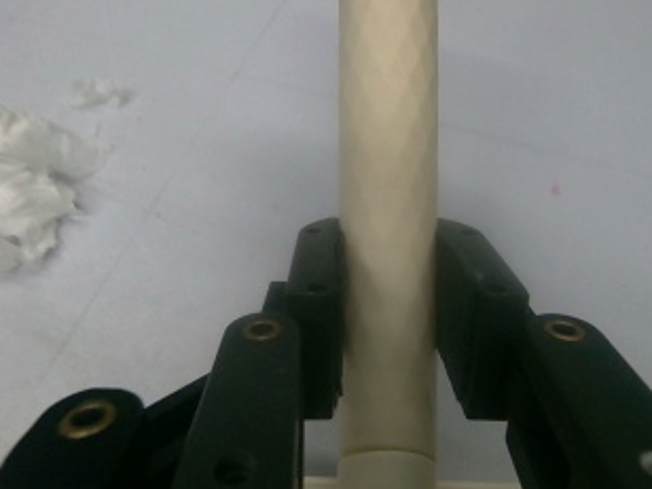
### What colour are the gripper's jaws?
The gripper's jaws are black.

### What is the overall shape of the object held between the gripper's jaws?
A long cylinder

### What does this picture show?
A dark two-jawed gripper holds a cream-coloured rod above a pale surface, with some crumpled white material lying off to the left.

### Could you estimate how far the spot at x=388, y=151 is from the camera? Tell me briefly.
Looks like 93 mm.

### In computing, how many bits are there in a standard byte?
Eight bits

